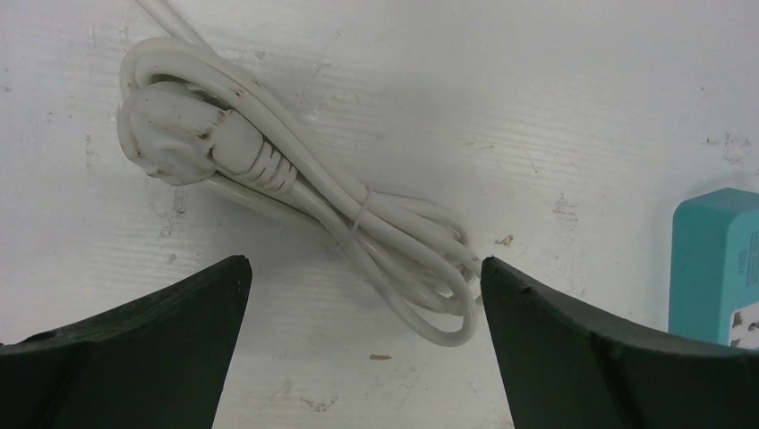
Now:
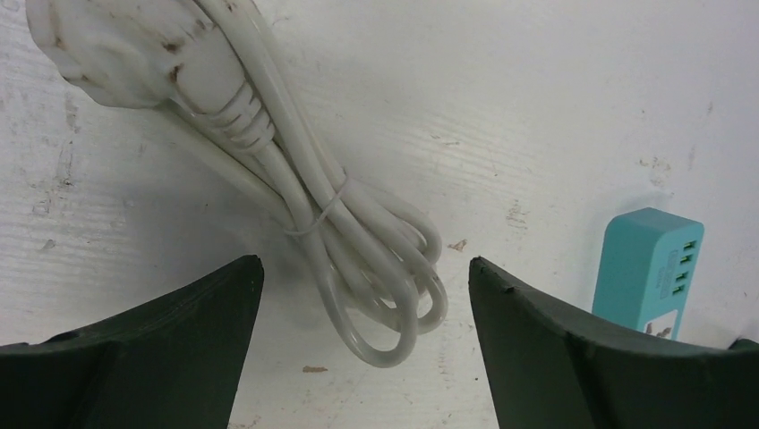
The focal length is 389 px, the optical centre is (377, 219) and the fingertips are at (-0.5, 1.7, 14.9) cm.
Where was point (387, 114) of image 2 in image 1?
[422, 129]
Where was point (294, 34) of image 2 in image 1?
[334, 76]
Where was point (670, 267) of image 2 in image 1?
[754, 250]
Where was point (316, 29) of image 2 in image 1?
[353, 68]
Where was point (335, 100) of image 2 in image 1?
[374, 123]
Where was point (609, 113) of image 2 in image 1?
[660, 96]
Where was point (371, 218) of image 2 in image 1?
[401, 223]
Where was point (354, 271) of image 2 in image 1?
[398, 269]
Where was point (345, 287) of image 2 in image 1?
[394, 283]
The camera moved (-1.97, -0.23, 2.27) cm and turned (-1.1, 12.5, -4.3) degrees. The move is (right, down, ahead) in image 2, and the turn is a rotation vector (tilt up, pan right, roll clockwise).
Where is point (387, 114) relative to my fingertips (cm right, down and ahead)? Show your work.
In image 1: (422, 129)
Lens distortion: small
Without the rotation = (422, 129) rotated by (1.1, -12.5, 4.3) degrees = (344, 122)
Parallax in x = 344 − 387 = -43 px
Pixels from centre = 344 − 377 = -33 px
Depth = (focal length × move right − pixels from centre × move ahead) / parallax = (389 × (-1.97) − (-33) × 2.27) / (-43) = (-766.33 − (-74.91)) / (-43) = -691.42 / (-43) = 16.1 cm
Right of the camera = (x − centre x) × depth / focal length = (387 − 377) × 16.1 / 389 = 0.4 cm
Down from the camera = (y − centre y) × depth / focal length = (114 − 219) × 16.1 / 389 = -4.3 cm
Offset = (right, down, depth) − fingertips = (0.4, -4.3, 16.1) − (-0.5, 1.7, 14.9) = (0.9, -6.0, 1.2) cm
Would closing now pinch that exact spot? no
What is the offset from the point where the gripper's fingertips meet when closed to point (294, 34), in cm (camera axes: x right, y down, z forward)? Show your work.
In image 1: (334, 76)
Lens distortion: small
Without the rotation = (334, 76) rotated by (1.1, -12.5, 4.3) degrees = (256, 54)
Parallax in x = 256 − 294 = -38 px
Pixels from centre = 256 − 377 = -121 px
Depth = (focal length × move right − pixels from centre × move ahead) / parallax = (389 × (-1.97) − (-121) × 2.27) / (-38) = (-766.33 − (-274.67)) / (-38) = -491.66 / (-38) = 12.9 cm
Right of the camera = (x − centre x) × depth / focal length = (294 − 377) × 12.9 / 389 = -2.8 cm
Down from the camera = (y − centre y) × depth / focal length = (34 − 219) × 12.9 / 389 = -6.1 cm
Offset = (right, down, depth) − fingertips = (-2.8, -6.1, 12.9) − (-0.5, 1.7, 14.9) = (-2.3, -7.8, -2.0) cm
Would closing now pinch that exact spot? no
